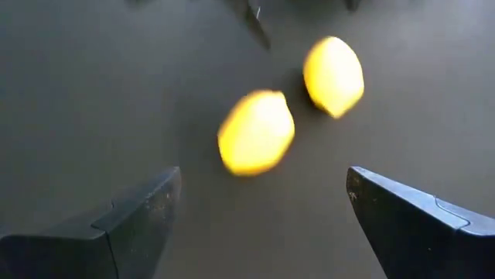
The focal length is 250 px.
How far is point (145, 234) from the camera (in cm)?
7.6
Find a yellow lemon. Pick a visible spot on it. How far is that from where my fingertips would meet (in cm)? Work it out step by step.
Where the fingertips would meet: pixel (270, 183), depth ≈ 10.9 cm
Yellow lemon: pixel (257, 128), depth ≈ 19.4 cm
Forward = object depth - fingertip depth = 19.4 - 10.9 = 8.5 cm
Right of the fingertips ≈ -0.2 cm
Down from the fingertips ≈ -2.8 cm
Total distance = √(forward² + right² + down²) = √(8.5² + (-0.2)² + (-2.8)²) = 9.0 cm
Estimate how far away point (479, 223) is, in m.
0.061
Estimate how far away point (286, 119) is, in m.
0.204
